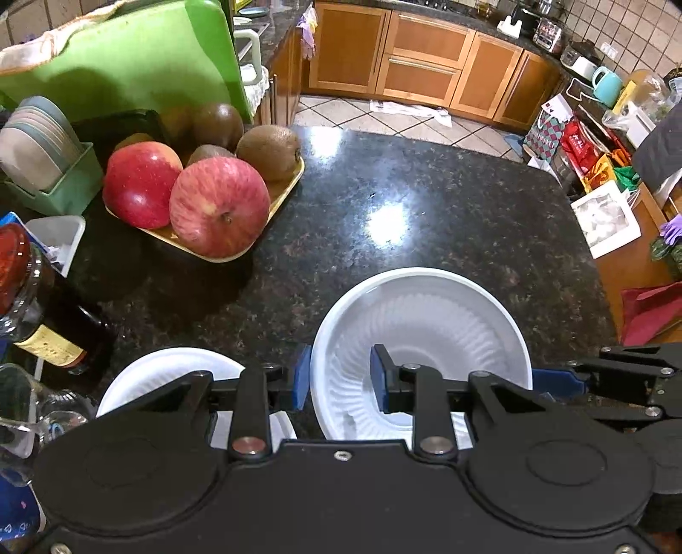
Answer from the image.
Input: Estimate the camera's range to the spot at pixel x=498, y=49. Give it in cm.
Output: 163.4cm
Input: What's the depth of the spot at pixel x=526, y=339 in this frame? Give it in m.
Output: 0.261m
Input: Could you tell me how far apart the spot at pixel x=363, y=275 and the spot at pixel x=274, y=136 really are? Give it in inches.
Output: 6.2in
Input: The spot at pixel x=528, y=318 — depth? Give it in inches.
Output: 10.7in
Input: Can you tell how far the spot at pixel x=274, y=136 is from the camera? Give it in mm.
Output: 279mm
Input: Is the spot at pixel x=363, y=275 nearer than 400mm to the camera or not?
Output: Yes
